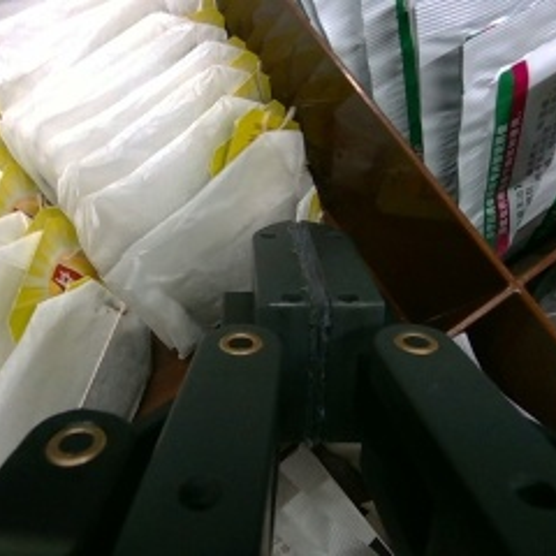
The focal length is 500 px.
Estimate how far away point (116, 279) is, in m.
0.108
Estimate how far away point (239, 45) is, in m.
0.128
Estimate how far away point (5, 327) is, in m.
0.104
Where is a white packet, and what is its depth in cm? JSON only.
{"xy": [184, 265], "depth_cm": 10.8}
